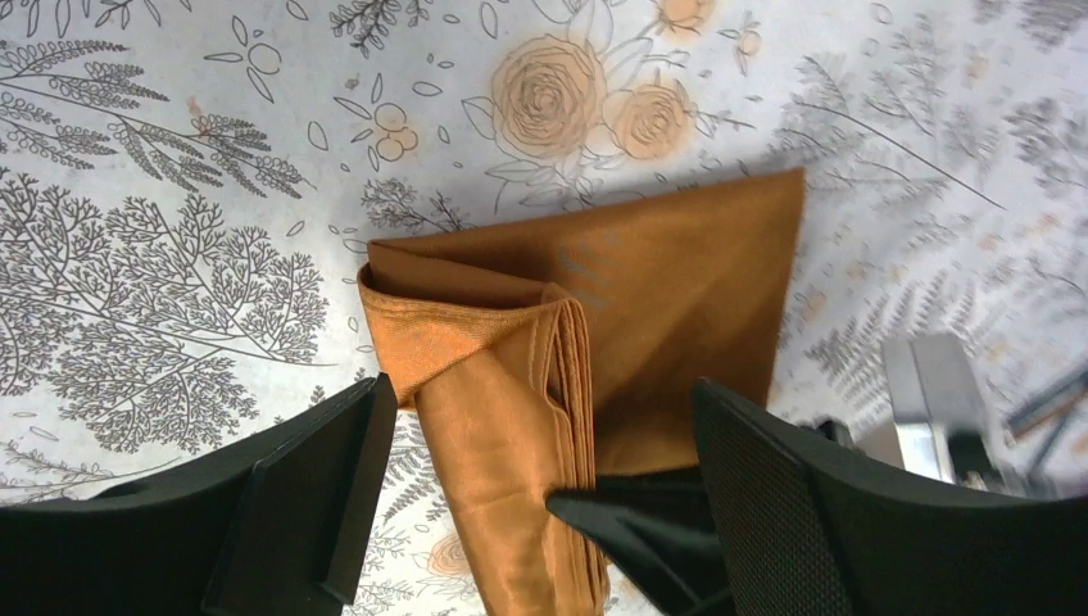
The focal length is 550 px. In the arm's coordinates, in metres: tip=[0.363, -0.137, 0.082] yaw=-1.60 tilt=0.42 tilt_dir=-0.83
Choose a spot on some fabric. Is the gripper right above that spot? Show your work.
Fabric: pixel (553, 321)
Going straight down, the gripper lands at: (505, 312)
Error right in the picture ≈ 0.014 m
Error up in the picture ≈ -0.003 m
Picture right, in the arm's axes = (cos(yaw), sin(yaw)) = (cos(-1.60), sin(-1.60)) = (-0.029, -1.000)
Picture up, in the arm's axes = (-sin(yaw), cos(yaw)) = (1.000, -0.029)
Move = error right * picture right + error up * picture up = 0.014 * (-0.029, -1.000) + (-0.003) * (1.000, -0.029) = (-0.003, -0.014) m
Goal = tip + move = (0.363, -0.137) + (-0.003, -0.014) = (0.360, -0.151) m
Distance to move = sqrt((-0.003)^2 + (-0.014)^2) = 0.014 m
Lined up (within 0.02 m)? 0.014 < 0.02, so yes
